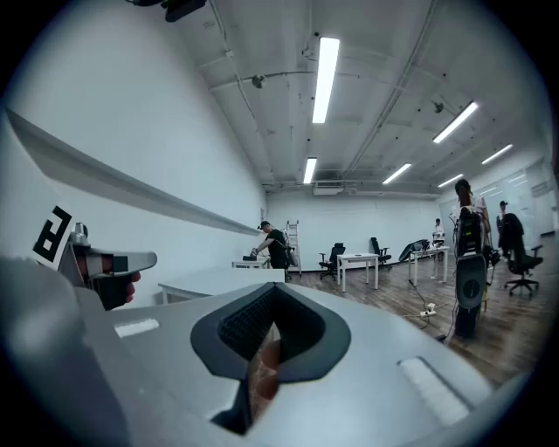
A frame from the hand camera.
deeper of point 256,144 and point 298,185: point 298,185
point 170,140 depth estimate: 0.86 meters
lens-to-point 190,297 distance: 0.73 meters
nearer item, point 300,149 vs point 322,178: point 300,149
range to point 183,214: 1.22 meters
